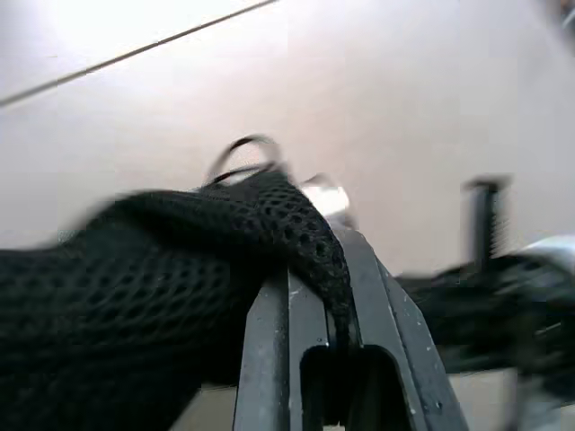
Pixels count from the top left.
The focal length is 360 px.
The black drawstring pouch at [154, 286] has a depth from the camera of 73 millimeters.
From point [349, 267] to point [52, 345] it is 58 millimeters.
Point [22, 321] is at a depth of 63 millimeters.
